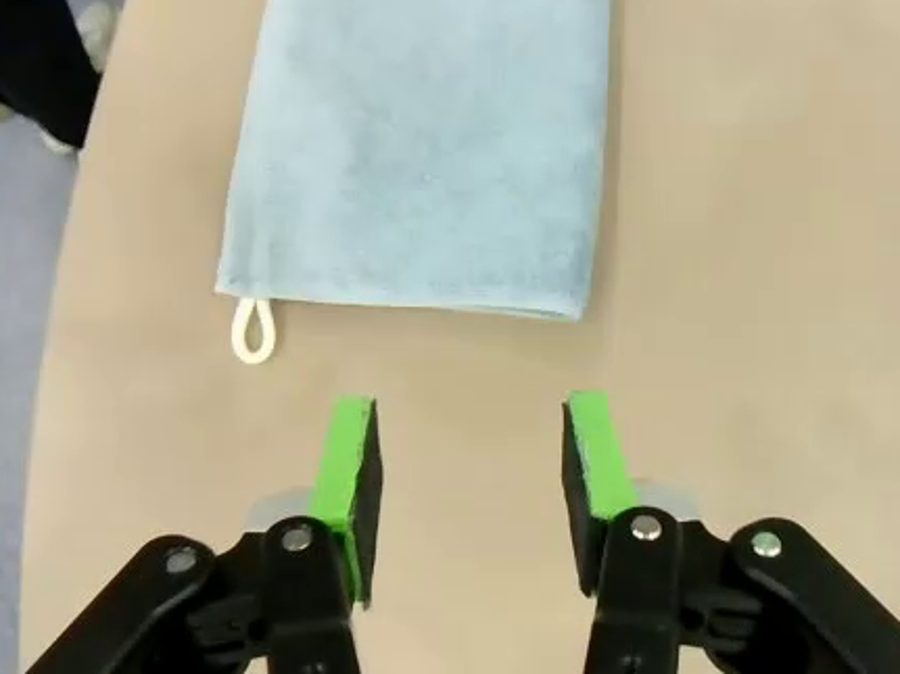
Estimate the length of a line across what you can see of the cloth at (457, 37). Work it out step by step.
Physical size ≈ 18.1 cm
Edge pixels: (262, 30), (606, 44)
Apparent size = sqrt((606 - 262)^2 + (44 - 30)^2) = 344 px
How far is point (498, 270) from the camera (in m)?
0.35
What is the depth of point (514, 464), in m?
0.33
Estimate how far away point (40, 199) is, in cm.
132.2
